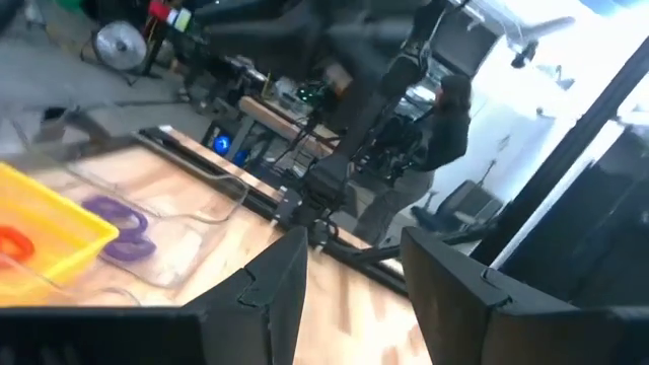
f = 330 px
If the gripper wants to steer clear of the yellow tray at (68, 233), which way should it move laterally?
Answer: right
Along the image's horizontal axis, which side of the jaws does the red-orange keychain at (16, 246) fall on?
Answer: left
